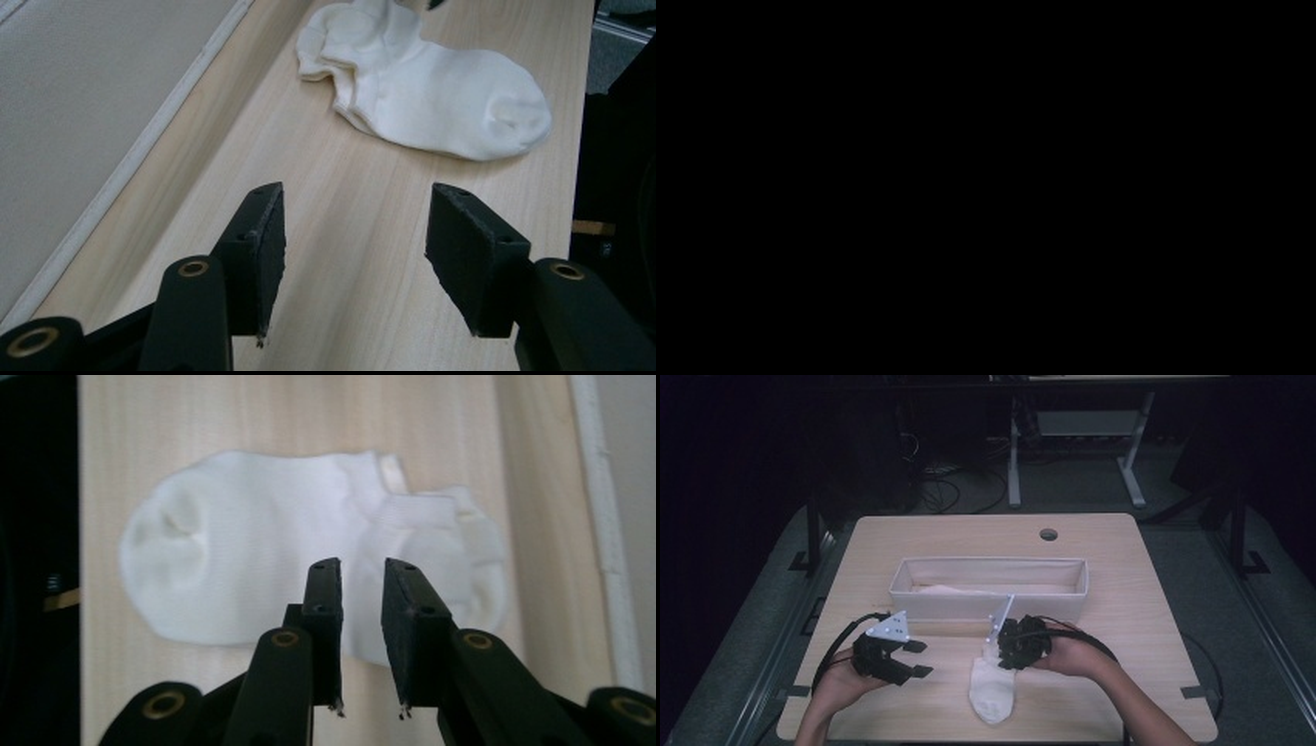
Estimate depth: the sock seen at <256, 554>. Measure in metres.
0.158
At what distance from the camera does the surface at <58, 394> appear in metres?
0.274
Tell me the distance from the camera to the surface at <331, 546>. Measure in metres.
0.157
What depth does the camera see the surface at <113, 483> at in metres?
0.163
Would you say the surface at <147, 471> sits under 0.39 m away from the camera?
Yes
